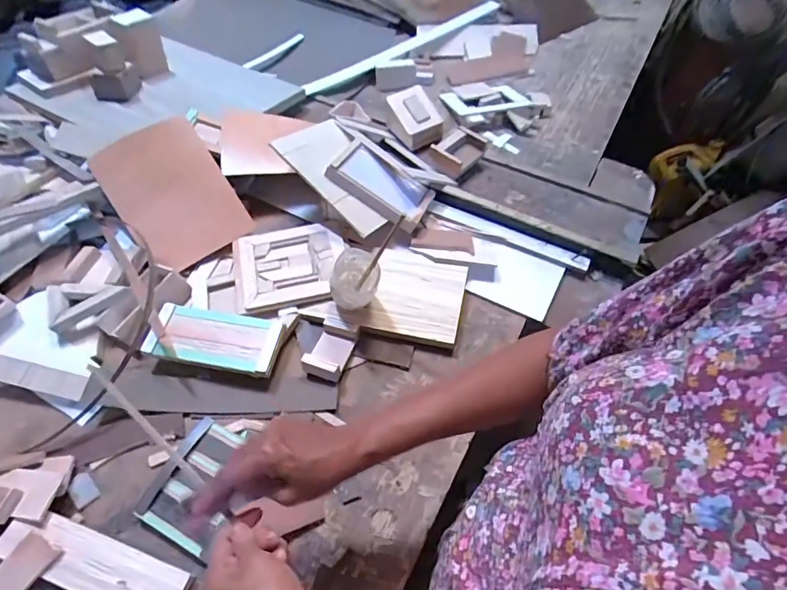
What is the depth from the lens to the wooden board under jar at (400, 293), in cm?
66.2
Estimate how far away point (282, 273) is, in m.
0.673
